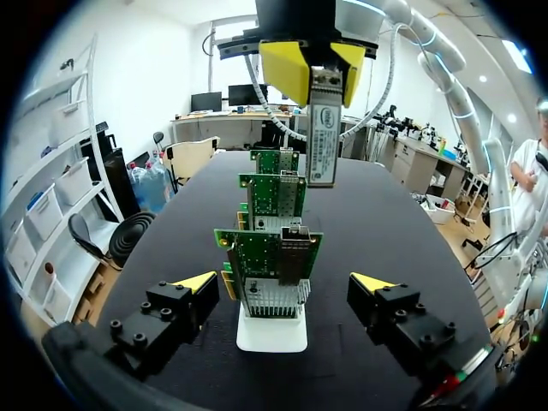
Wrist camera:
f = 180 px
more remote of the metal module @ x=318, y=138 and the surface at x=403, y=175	the surface at x=403, y=175
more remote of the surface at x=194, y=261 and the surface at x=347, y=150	the surface at x=347, y=150
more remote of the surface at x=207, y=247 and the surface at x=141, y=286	the surface at x=207, y=247
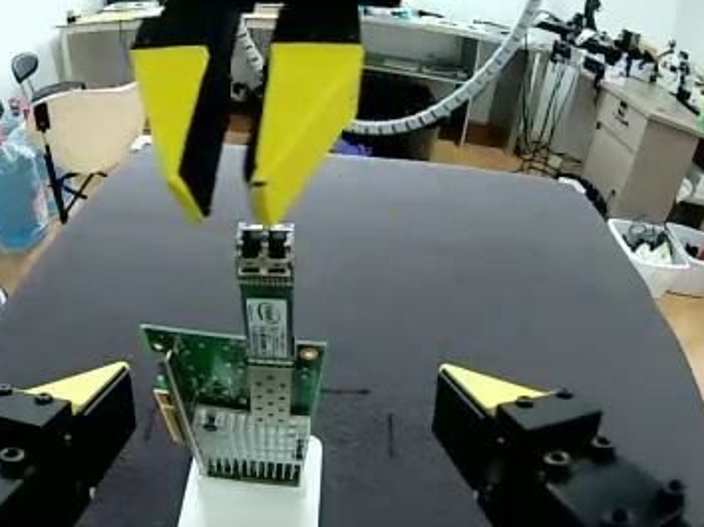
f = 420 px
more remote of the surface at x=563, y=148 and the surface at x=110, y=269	the surface at x=563, y=148
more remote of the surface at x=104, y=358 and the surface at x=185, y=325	the surface at x=185, y=325
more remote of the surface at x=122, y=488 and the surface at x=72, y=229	the surface at x=72, y=229
